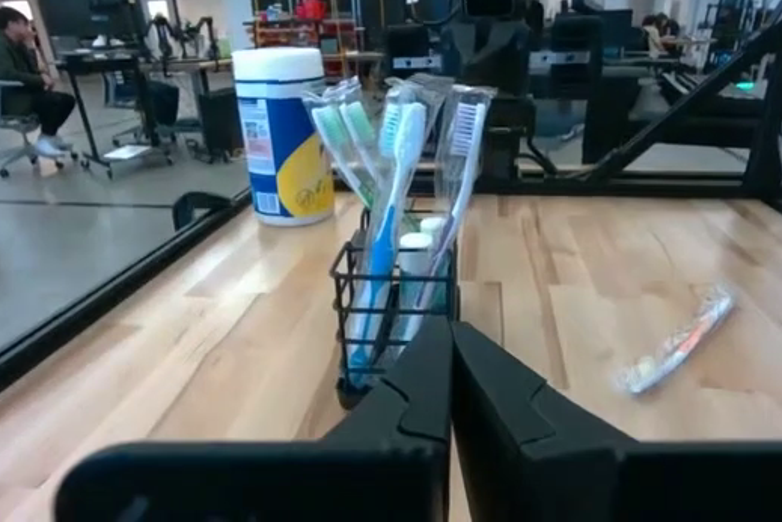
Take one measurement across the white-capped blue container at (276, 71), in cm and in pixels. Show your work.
True size ≈ 23.4 cm
Opposite edges: (276, 47), (292, 226)
Size in pixels = sqrt((292 - 276)^2 + (226 - 47)^2) = 180 px
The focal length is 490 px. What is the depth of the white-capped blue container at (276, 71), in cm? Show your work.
Distance from the camera = focal length * true size / size in pixels = 490 * 23.4 / 180 = 63.7 cm
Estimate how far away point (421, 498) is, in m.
0.04
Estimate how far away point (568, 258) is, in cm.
58.1
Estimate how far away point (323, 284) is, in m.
0.54
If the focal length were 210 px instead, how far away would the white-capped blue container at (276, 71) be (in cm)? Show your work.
Distance from the camera = focal length * true size / size in pixels = 210 * 23.4 / 180 = 27.3 cm
